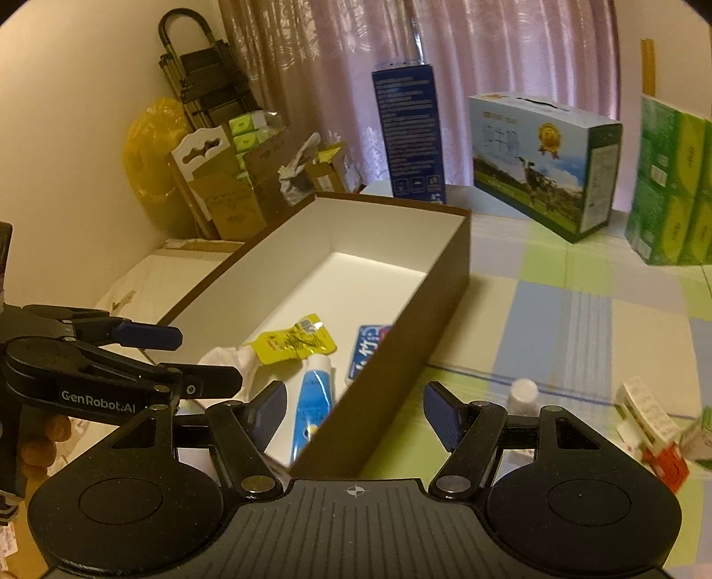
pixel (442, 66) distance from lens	43.9 in
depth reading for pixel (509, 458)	9.8 in
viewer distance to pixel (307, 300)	19.2 in
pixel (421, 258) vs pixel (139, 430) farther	pixel (421, 258)
